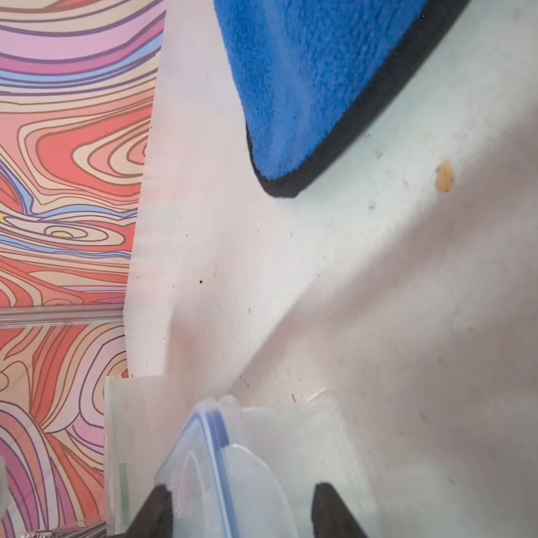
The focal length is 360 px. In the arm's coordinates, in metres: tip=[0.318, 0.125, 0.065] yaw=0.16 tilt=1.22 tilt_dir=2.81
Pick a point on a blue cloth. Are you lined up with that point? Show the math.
Blue cloth: pixel (312, 34)
Where the gripper would land if lowered vertically: (402, 468)
Offset right in the image ≈ -0.006 m
Offset up in the image ≈ 0.127 m
Image right, in the arm's axes = (cos(yaw), sin(yaw)) = (cos(0.16), sin(0.16)) = (0.987, 0.159)
Image up, in the arm's axes = (-sin(yaw), cos(yaw)) = (-0.159, 0.987)
Move = offset right × image right + offset up × image up = -0.006 × (0.987, 0.159) + 0.127 × (-0.159, 0.987) = (-0.026, 0.124) m
New position = tip + move = (0.318, 0.125) + (-0.026, 0.124) = (0.292, 0.249) m
Length of the move = √((-0.026)² + 0.124²) = 0.127 m
Lined up (within 0.02 m)? 0.127 ≥ 0.02, so no
